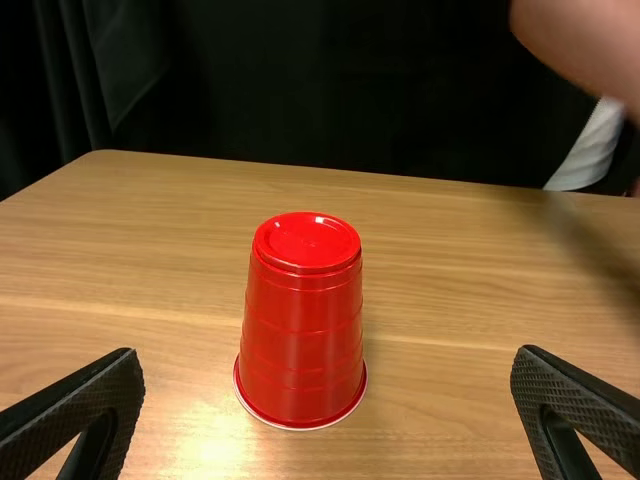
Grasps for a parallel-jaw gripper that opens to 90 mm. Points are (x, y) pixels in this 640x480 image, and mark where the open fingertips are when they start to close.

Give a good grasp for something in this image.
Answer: [[228, 287], [378, 293]]

